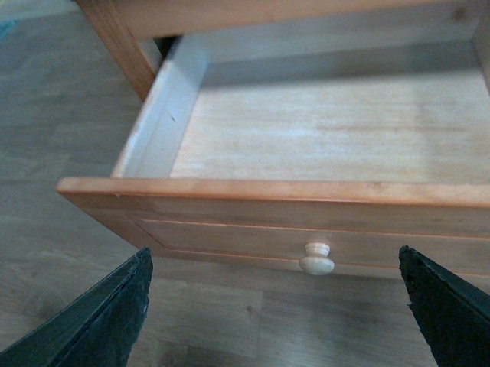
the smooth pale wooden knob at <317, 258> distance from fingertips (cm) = 12.6
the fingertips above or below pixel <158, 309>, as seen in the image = above
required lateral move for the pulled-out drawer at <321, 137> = right
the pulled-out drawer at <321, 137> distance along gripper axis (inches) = 9.2
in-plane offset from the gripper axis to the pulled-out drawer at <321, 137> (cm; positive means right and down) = (7.3, 4.8)
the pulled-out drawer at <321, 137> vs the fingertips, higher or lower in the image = higher
